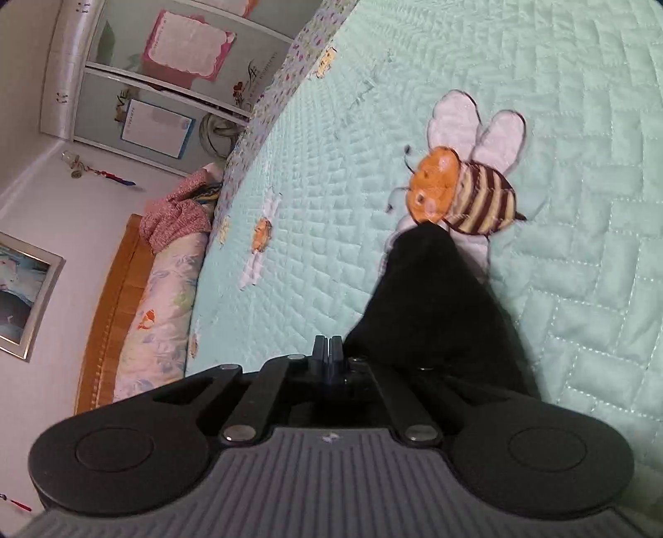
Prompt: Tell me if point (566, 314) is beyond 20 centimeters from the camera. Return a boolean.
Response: false

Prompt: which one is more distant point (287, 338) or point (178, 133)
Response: point (178, 133)

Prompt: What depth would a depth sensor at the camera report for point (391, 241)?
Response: ~19.9 centimeters

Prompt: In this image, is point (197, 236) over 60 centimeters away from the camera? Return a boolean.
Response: true

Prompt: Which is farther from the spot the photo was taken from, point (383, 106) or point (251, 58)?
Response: point (251, 58)

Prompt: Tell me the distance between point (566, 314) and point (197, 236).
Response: ~138.9 centimeters

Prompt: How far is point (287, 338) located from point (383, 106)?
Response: ~24.8 centimeters

